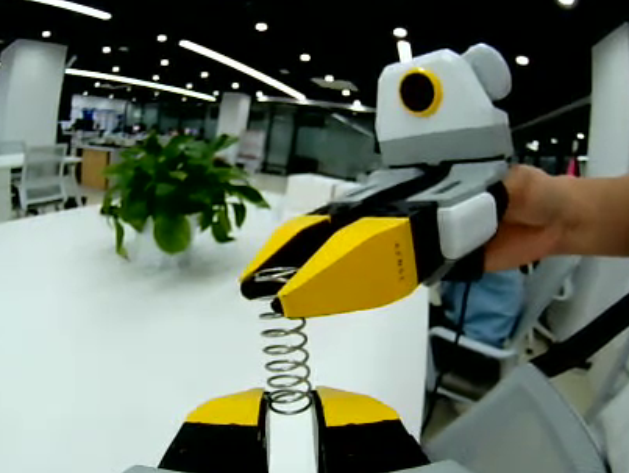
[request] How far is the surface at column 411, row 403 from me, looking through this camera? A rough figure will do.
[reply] 41 centimeters
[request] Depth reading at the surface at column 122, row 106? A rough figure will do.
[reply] 513 centimeters
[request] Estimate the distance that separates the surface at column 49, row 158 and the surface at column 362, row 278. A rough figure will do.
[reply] 313 centimeters
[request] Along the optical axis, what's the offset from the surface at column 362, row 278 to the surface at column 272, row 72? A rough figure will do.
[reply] 517 centimeters
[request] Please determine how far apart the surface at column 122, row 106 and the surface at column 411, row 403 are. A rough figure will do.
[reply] 659 centimeters
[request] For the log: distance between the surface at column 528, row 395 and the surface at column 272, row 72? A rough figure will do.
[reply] 593 centimeters
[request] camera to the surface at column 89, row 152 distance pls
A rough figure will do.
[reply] 366 centimeters
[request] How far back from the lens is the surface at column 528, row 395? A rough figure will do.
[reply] 25 centimeters
